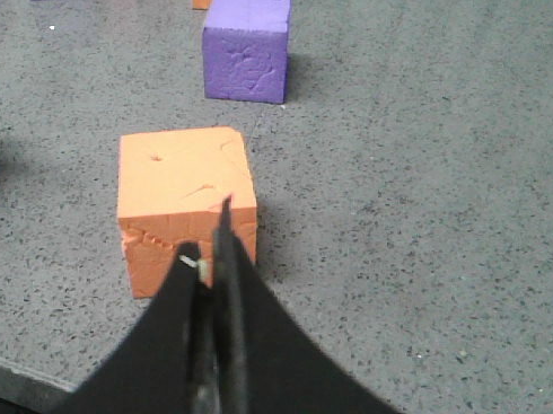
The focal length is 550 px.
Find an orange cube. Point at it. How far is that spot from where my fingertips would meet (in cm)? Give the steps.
Where the fingertips would meet: pixel (215, 282), depth ≈ 11.7 cm
Orange cube: pixel (177, 174), depth ≈ 26.7 cm
Forward = object depth - fingertip depth = 26.7 - 11.7 = 15.0 cm
Right of the fingertips ≈ -1.4 cm
Down from the fingertips ≈ -1.1 cm
Straight-line distance = √(forward² + right² + down²) = √(15.0² + (-1.4)² + (-1.1)²) = 15.1 cm
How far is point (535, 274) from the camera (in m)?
0.287
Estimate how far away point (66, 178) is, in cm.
35.4
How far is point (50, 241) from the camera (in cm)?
31.4
